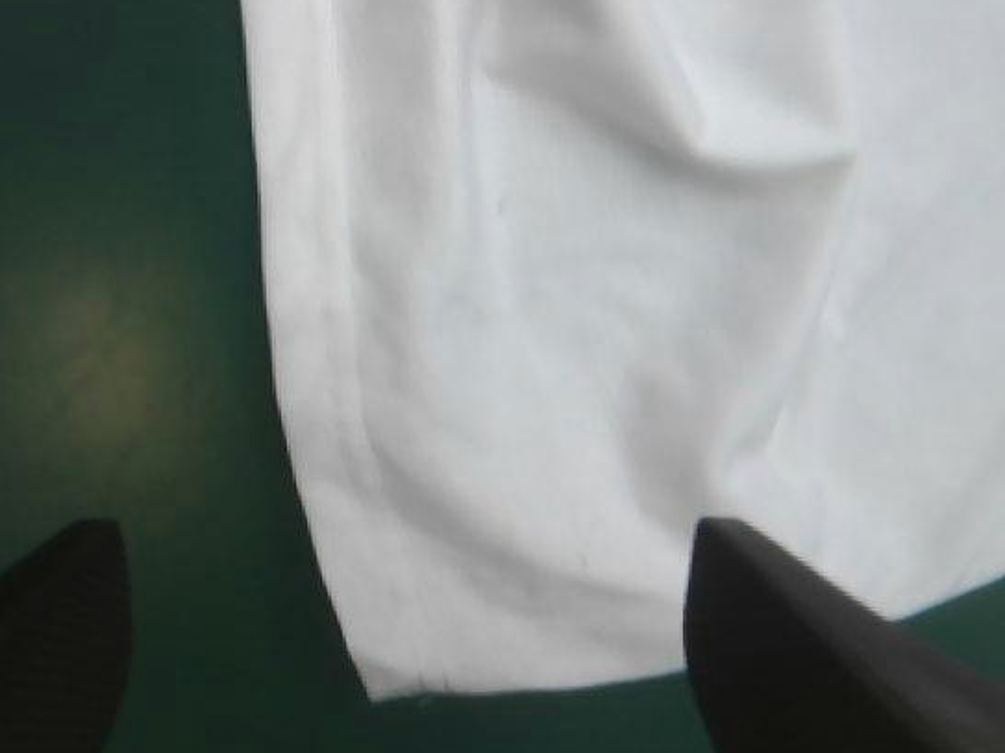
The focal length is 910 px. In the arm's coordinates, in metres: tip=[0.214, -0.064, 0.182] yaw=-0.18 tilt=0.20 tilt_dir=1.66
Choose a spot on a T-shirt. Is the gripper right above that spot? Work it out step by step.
T-shirt: pixel (561, 315)
Spot straight below the gripper: (432, 399)
Gap right in the image ≈ 0.031 m
Gap up in the image ≈ 0.019 m
Image right, in the arm's axes = (cos(yaw), sin(yaw)) = (cos(-0.18), sin(-0.18)) = (0.984, -0.179)
Image up, in the arm's axes = (-sin(yaw), cos(yaw)) = (0.179, 0.984)
Move = gap right × image right + gap up × image up = 0.031 × (0.984, -0.179) + 0.019 × (0.179, 0.984) = (0.034, 0.013) m
New position = tip + move = (0.214, -0.064) + (0.034, 0.013) = (0.248, -0.051) m
Length of the move = √(0.034² + 0.013²) = 0.036 m
Lined up (within 0.02 m)? 0.036 ≥ 0.02, so no
